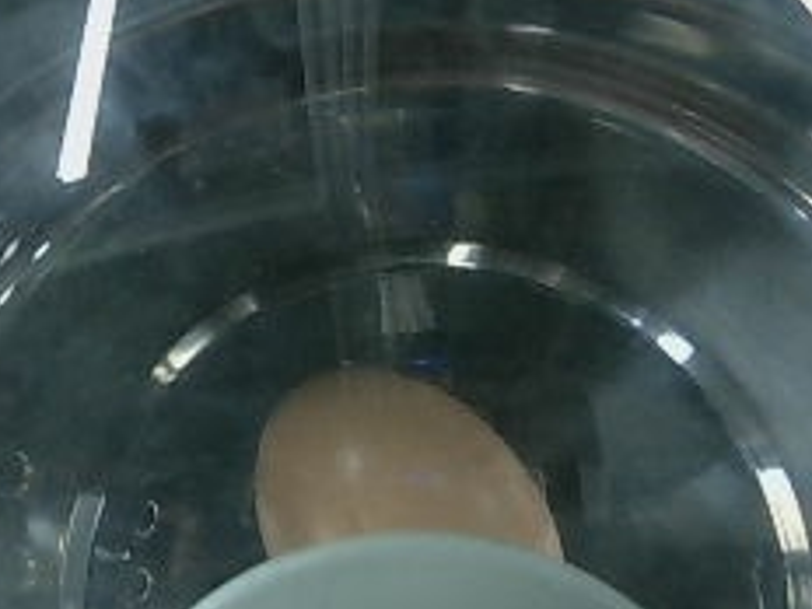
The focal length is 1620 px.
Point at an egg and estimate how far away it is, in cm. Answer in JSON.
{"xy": [369, 449], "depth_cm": 25.9}
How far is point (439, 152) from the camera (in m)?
0.266
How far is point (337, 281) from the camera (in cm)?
28.2
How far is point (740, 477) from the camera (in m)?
0.282
